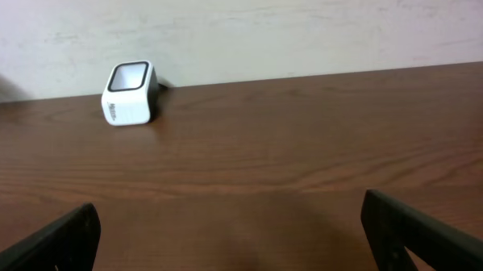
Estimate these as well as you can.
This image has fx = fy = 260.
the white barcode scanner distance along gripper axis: 0.377 metres
